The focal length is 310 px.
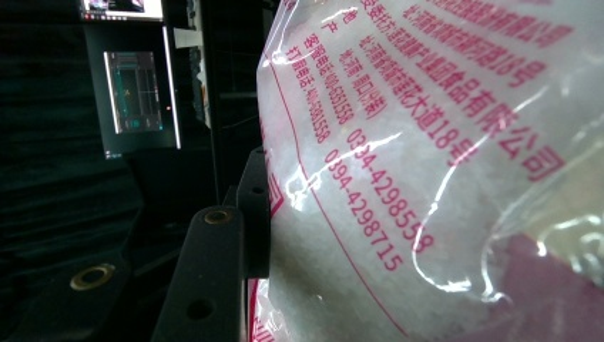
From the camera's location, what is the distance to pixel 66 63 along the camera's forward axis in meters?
1.73

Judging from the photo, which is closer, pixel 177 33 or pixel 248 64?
pixel 177 33

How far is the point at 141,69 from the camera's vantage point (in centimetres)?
147.7

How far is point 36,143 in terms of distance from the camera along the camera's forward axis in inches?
70.51

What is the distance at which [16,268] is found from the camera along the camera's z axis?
189.7cm

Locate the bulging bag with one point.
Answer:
(428, 177)

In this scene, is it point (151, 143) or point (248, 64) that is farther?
point (248, 64)

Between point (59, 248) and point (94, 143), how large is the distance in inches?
28.32

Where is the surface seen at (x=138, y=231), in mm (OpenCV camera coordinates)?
(-899, 332, 1697)

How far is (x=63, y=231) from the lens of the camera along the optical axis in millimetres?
1931

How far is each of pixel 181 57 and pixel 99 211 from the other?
1.17m

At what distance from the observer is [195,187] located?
5.677 ft

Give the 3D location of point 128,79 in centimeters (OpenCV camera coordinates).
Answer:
(-83.3, -44.4, 147.9)

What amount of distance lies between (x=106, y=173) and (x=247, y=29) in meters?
1.24

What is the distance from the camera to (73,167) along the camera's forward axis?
1.87 metres

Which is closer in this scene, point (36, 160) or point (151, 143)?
point (151, 143)

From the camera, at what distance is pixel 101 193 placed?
6.365 ft

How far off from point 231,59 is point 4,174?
1490 millimetres
